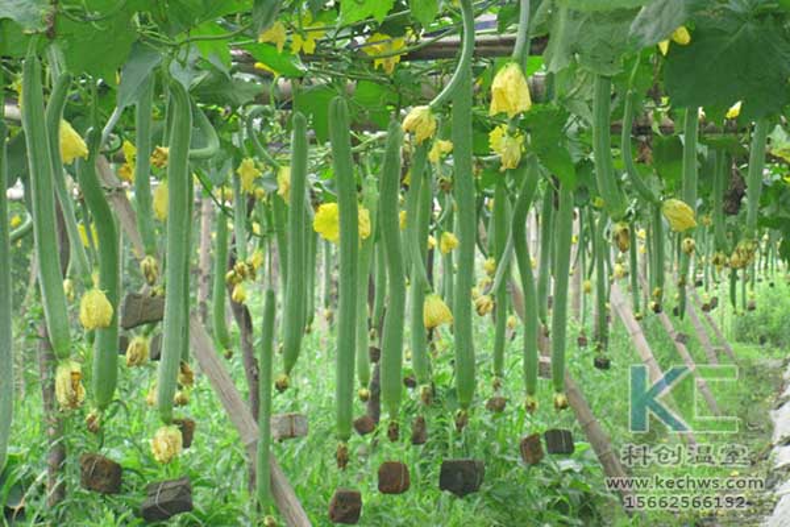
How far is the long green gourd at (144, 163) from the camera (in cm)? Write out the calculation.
Opposite edges: (147, 80), (147, 254)
Physical size ≈ 30.0 cm
Apparent size = 254 - 80 = 174 px
Focal length ≈ 2180 px
Distance from the camera = focal length · physical size / apparent size = 2180 · 30.0 / 174 = 375.9 cm
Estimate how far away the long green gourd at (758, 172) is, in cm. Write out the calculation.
Opposite edges: (762, 120), (747, 237)
Physical size ≈ 23.5 cm
Apparent size = √((762 - 747)² + (237 - 120)²) = 118 px
Distance from the camera = focal length · physical size / apparent size = 2180 · 23.5 / 118 = 434.2 cm
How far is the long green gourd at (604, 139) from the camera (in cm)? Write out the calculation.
Opposite edges: (597, 75), (613, 220)
Physical size ≈ 25.4 cm
Apparent size = √((613 - 597)² + (220 - 75)²) = 146 px
Distance from the camera = focal length · physical size / apparent size = 2180 · 25.4 / 146 = 379.3 cm
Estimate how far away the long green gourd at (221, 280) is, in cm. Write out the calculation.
Opposite edges: (219, 211), (221, 349)
Physical size ≈ 32.4 cm
Apparent size = √((221 - 219)² + (349 - 211)²) = 138 px
Distance from the camera = focal length · physical size / apparent size = 2180 · 32.4 / 138 = 511.8 cm
